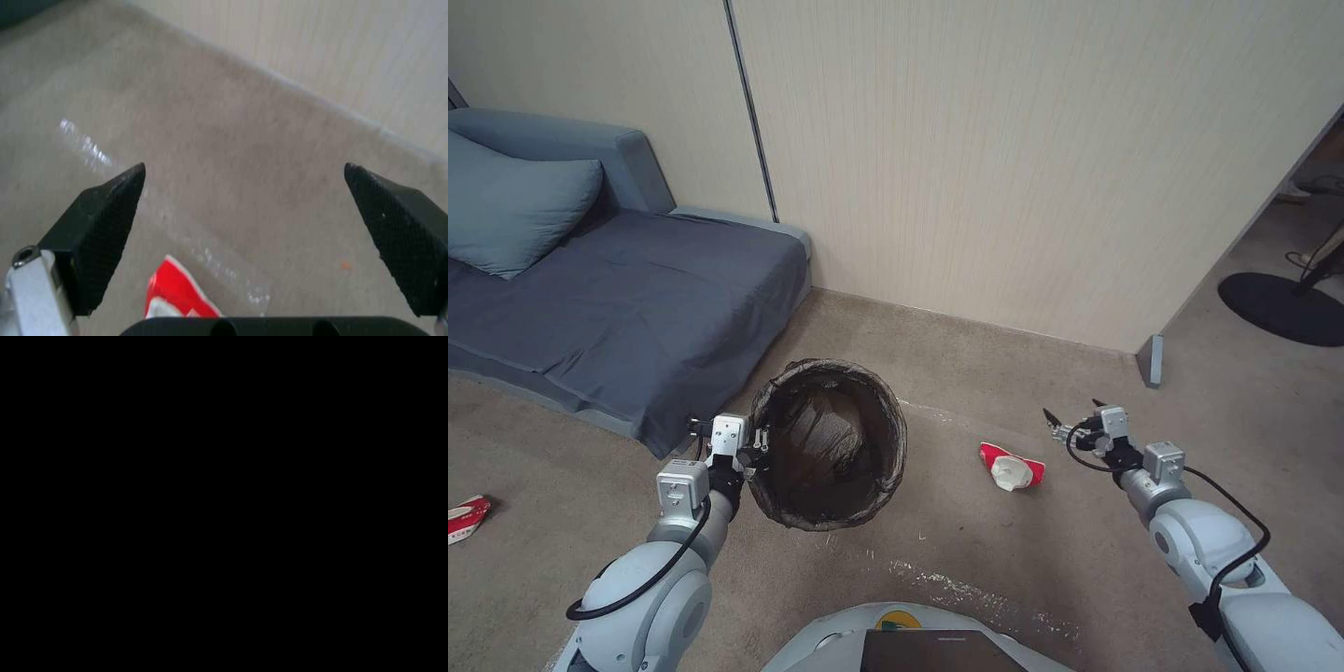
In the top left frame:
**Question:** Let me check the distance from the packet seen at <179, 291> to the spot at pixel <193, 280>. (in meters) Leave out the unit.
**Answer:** 0.026

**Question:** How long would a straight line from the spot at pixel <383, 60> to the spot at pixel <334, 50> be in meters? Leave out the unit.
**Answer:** 0.103

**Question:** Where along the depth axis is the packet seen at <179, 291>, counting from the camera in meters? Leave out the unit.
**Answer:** 0.357

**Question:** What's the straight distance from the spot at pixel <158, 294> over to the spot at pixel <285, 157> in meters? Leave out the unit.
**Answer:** 0.354

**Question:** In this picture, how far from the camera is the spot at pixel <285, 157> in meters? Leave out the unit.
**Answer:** 0.545

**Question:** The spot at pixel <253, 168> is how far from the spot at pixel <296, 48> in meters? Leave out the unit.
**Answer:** 0.269

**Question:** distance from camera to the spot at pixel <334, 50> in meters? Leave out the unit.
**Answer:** 0.540

